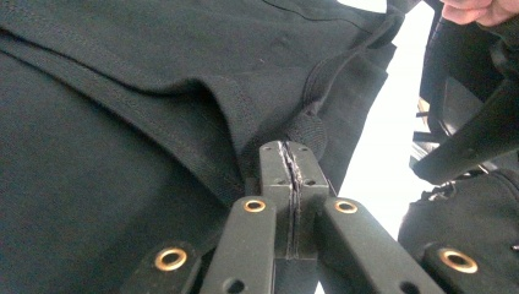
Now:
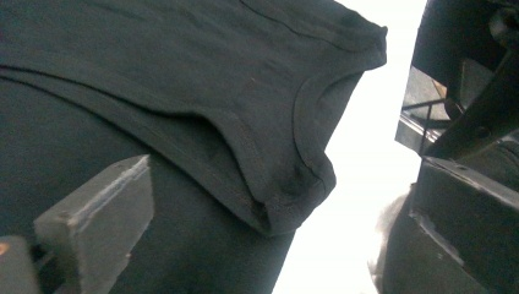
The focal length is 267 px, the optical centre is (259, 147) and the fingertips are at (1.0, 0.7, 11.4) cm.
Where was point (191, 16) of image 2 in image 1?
[197, 2]
